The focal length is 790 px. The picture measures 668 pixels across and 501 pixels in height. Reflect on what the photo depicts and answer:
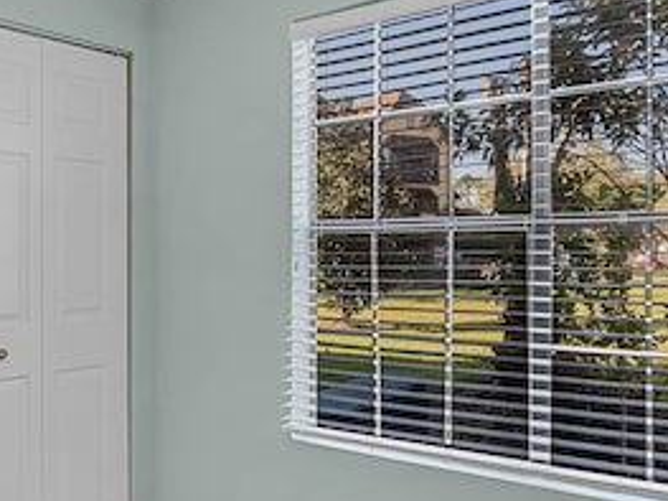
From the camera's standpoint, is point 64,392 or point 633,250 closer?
point 633,250

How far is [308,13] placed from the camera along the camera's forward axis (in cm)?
302

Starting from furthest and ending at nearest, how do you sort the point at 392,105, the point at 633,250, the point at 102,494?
the point at 102,494 > the point at 392,105 > the point at 633,250

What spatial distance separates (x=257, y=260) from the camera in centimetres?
317

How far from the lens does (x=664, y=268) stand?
2.19 metres

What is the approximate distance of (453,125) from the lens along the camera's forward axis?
2.66 metres

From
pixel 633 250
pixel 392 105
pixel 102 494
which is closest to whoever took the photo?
pixel 633 250

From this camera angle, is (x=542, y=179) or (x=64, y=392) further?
(x=64, y=392)

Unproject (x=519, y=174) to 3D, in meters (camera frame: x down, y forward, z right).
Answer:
(-0.24, 2.50, 0.59)

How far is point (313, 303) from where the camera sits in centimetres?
307

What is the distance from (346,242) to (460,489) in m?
0.99

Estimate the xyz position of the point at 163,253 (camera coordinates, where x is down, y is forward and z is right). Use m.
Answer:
(0.01, 3.54, -0.75)

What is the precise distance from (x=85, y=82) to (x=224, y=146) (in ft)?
2.12

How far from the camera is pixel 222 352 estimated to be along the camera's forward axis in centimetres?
330

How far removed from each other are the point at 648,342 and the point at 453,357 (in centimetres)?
67

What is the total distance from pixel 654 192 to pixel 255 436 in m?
1.79

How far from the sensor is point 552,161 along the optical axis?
243cm

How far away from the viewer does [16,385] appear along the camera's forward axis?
3.09 meters

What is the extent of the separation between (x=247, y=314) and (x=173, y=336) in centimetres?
48

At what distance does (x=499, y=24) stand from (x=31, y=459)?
2.39 metres

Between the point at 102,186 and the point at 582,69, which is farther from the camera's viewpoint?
the point at 102,186

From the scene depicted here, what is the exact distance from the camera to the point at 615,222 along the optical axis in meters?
2.28

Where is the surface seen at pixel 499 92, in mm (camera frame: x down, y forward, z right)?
(-507, 2539, 535)
